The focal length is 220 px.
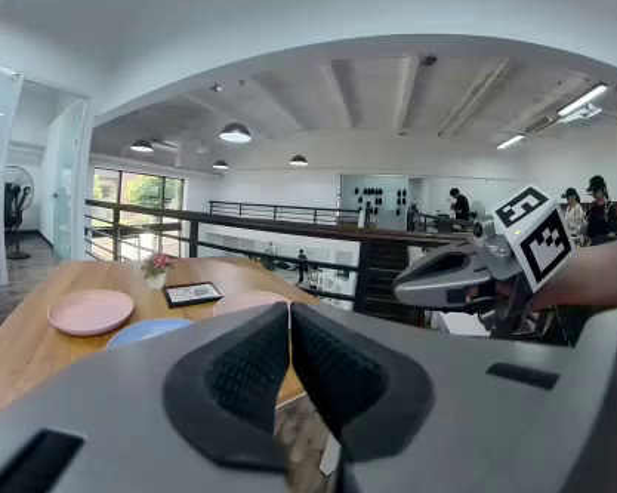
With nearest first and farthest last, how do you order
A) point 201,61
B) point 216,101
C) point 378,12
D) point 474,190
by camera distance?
1. point 378,12
2. point 201,61
3. point 216,101
4. point 474,190

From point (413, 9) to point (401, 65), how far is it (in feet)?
8.99

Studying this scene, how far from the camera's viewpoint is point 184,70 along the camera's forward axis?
1.33 metres

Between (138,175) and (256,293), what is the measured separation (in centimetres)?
609.8

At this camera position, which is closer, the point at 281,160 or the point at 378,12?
the point at 378,12

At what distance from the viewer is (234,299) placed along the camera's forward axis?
712 millimetres

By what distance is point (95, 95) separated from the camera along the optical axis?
1.61 metres

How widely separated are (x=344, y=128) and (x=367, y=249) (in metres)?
5.38

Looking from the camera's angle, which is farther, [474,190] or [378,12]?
[474,190]

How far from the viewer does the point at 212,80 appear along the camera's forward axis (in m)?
1.41

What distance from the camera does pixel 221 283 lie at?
2.873 feet

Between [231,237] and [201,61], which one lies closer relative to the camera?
[201,61]

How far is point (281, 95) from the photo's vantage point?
3.89 m

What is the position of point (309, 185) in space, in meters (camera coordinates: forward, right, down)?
(6.177, 0.059, -1.714)

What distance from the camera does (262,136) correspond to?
5.61 meters

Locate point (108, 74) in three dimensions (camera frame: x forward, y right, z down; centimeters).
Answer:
(163.4, -255.2, -207.3)

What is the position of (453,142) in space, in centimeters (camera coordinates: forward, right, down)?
(522.7, 409.7, -266.1)

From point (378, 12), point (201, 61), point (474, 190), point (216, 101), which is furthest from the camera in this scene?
point (474, 190)

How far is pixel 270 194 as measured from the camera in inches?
250.23

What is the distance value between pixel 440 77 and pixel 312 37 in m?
3.39

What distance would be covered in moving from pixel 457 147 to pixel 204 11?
6.56 meters

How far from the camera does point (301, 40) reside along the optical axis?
1037mm

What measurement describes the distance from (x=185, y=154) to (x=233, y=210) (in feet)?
7.28
